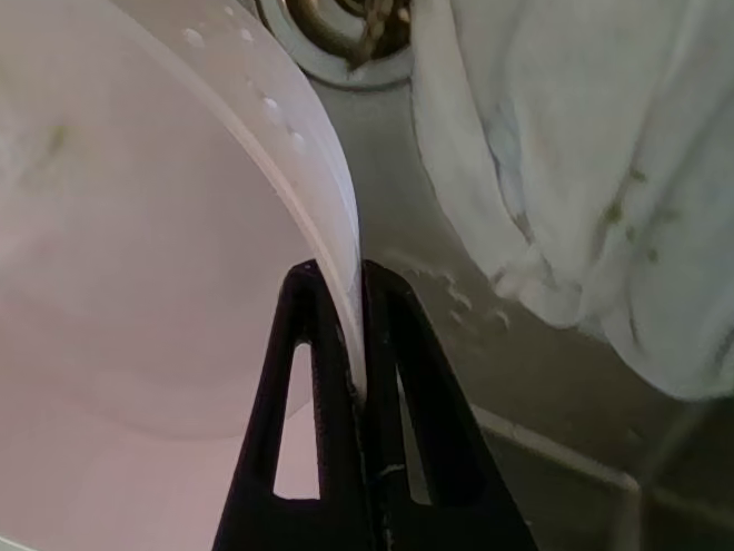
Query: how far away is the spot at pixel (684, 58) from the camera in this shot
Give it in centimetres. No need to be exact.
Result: Around 33 centimetres.
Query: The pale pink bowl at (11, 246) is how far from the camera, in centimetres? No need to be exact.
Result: Around 19 centimetres.
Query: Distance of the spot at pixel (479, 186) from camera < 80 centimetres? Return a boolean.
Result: True
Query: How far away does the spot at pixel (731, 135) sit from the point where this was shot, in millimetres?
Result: Around 340 millimetres.
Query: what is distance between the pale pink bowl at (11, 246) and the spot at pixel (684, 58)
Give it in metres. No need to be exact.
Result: Around 0.28 metres.
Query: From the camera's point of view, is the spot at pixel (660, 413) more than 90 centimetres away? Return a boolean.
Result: False
